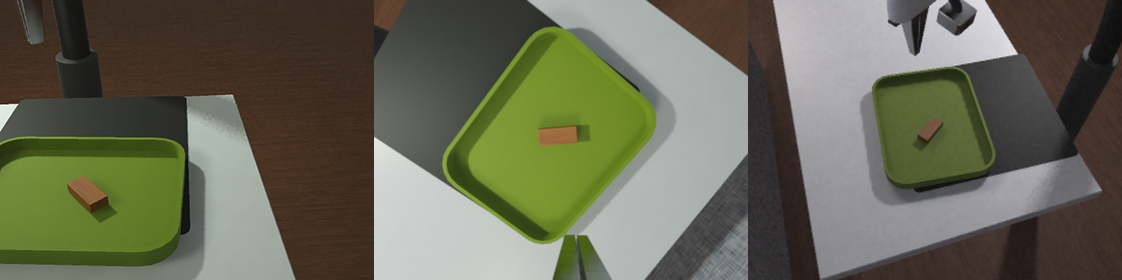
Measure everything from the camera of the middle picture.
farther of the spot at column 734, row 1 and the tray at column 552, row 173: The spot at column 734, row 1.
farther of the spot at column 484, row 22 and the spot at column 582, row 232: The spot at column 582, row 232.
sensor-to-block at column 557, row 135 distance: 30.9 centimeters.
